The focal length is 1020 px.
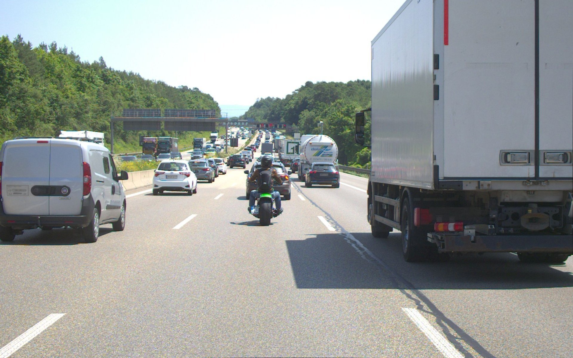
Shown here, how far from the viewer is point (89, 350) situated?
8086 mm

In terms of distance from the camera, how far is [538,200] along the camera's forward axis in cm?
1247

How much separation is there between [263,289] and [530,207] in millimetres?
4547

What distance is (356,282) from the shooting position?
42.4 feet

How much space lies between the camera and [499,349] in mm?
8367

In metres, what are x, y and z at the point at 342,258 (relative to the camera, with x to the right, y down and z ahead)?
(0.92, 1.31, 16.23)

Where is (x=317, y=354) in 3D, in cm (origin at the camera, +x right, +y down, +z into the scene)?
(26, 143, 819)

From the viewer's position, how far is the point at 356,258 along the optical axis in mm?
16185

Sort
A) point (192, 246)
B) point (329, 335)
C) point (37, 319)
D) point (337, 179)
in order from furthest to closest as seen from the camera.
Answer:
point (337, 179)
point (192, 246)
point (37, 319)
point (329, 335)

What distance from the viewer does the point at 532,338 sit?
896 cm

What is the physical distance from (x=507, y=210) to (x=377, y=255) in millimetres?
4421

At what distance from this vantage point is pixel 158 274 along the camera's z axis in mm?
13523

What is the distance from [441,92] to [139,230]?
34.0 ft

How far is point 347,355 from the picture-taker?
8041 mm

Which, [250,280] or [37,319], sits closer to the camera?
[37,319]

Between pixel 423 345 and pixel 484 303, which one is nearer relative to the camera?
pixel 423 345

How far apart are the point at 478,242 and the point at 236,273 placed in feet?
11.2

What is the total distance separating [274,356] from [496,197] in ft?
20.8

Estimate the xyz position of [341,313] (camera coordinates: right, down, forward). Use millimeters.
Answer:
(575, 1378, 10302)

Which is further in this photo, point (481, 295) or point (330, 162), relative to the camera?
point (330, 162)

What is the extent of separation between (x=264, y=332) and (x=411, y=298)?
2899 millimetres

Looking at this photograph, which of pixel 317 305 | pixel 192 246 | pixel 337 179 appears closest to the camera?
pixel 317 305

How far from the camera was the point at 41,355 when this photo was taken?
786 centimetres
